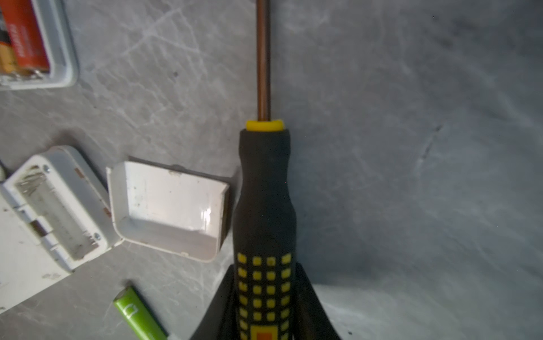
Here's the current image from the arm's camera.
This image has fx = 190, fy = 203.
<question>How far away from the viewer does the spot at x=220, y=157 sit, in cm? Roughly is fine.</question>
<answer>9 centimeters</answer>
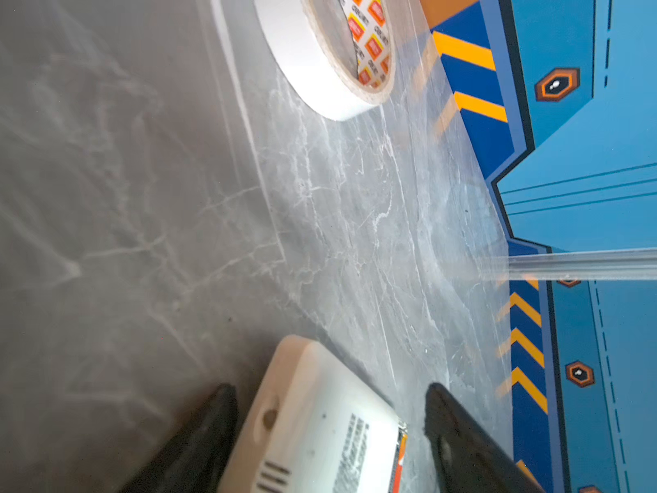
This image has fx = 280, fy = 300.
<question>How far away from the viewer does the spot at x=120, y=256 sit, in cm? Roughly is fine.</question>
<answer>8 centimeters</answer>
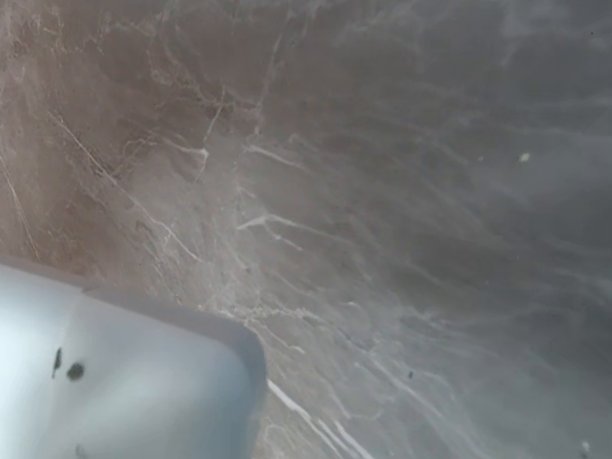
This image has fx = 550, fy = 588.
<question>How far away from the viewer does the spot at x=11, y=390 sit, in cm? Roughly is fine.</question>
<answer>10 centimeters</answer>
